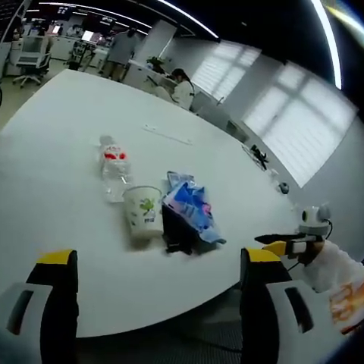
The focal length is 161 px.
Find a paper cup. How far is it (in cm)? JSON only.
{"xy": [142, 214], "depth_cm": 25.6}
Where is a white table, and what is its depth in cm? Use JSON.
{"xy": [48, 190], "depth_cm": 24.6}
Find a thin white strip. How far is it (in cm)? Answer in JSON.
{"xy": [169, 135], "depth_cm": 67.4}
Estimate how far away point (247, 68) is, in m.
2.58
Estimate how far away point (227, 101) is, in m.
3.10
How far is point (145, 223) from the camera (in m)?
0.25
